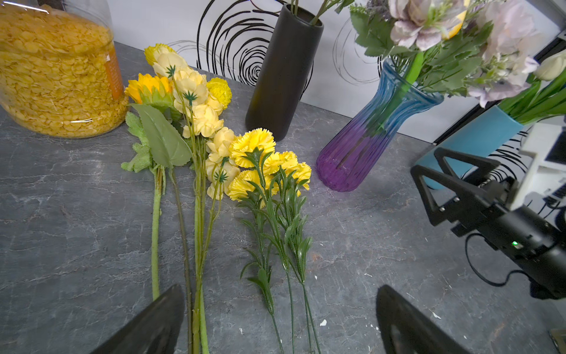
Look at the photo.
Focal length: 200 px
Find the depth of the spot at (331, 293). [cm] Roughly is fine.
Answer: 30
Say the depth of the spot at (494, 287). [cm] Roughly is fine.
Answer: 43
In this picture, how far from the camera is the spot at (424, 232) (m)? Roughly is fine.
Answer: 0.45
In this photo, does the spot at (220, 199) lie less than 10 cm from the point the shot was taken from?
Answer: No.
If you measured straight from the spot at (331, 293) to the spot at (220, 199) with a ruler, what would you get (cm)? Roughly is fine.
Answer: 21
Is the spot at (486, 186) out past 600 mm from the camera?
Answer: No.
